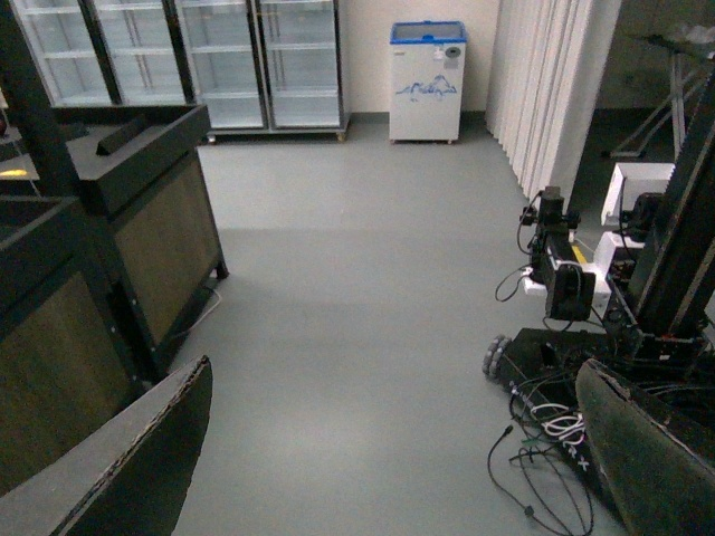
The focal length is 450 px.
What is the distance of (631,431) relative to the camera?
83 millimetres

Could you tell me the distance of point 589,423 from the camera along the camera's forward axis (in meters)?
0.096

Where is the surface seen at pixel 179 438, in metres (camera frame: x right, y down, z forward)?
(-0.034, 0.031, 0.084)

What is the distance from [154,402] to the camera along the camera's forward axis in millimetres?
81

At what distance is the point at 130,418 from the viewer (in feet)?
0.252

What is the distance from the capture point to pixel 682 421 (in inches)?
3.05

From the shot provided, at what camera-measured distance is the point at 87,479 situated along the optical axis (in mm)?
64

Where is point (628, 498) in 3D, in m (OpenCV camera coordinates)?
(0.052, 0.043, 0.084)

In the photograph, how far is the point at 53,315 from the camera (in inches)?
35.60

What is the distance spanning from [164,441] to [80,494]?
1.8 centimetres

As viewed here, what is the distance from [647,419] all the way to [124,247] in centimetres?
124.6

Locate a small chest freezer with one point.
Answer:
(427, 78)

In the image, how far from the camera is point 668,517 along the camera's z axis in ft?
0.247
